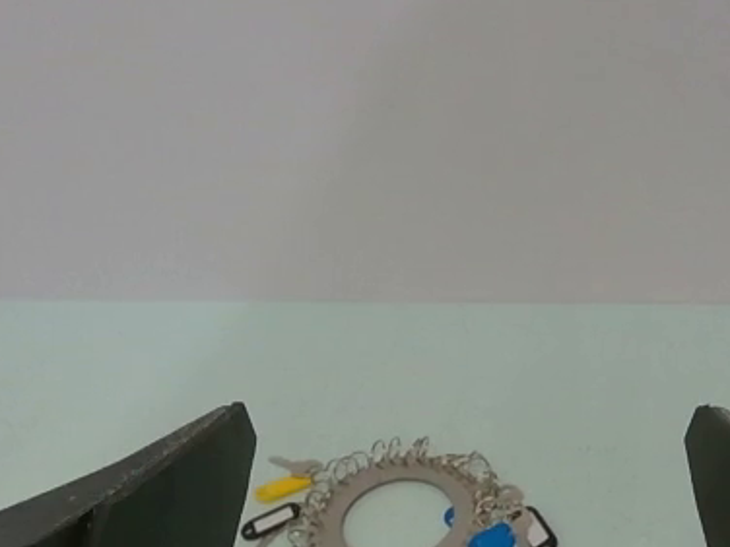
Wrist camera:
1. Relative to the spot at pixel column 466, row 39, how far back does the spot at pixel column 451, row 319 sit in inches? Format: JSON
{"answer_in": 4.2}
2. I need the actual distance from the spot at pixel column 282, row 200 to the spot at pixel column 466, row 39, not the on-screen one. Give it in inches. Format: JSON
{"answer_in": 10.5}
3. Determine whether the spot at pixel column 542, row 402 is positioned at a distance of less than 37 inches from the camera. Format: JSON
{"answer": true}
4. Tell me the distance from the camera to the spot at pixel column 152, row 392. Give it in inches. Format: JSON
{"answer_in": 30.8}
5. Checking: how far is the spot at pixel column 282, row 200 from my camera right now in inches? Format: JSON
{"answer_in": 32.8}
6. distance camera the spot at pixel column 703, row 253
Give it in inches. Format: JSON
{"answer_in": 27.8}
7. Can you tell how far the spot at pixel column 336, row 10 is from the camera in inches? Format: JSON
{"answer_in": 28.0}
